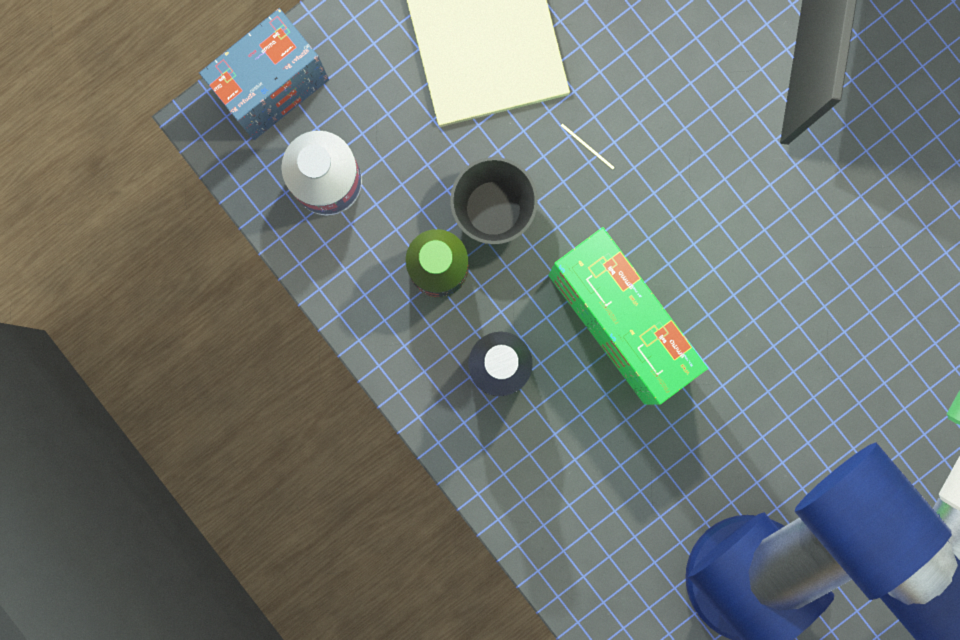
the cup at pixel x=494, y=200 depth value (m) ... 2.44
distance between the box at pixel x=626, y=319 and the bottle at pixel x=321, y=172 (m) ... 0.31
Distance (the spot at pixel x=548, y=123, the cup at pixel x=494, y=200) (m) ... 0.09
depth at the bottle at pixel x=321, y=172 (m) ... 2.25
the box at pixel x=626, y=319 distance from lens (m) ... 2.23
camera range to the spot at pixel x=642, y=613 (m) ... 2.43
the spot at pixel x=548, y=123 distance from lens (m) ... 2.45
